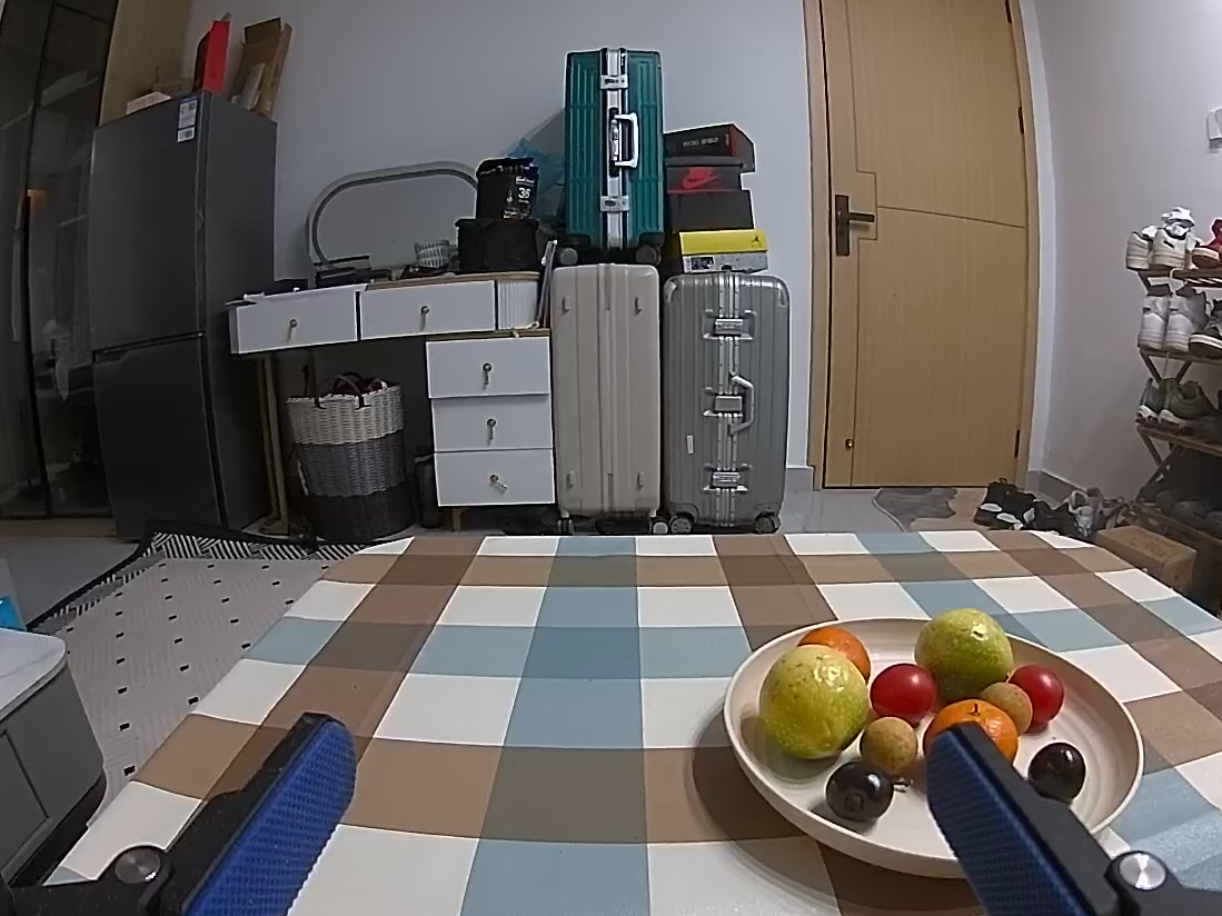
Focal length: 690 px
will need to grip the suitcases, how wide is it
Round it.

0.3 m

Identify whichever of the door and the checked tablecloth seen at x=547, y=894 lies farther from the camera.

the door

Give the true size of the suitcases along its longest axis. Round it.

0.7 m

Need depth of the suitcases from the camera. Round it.

1.8 m

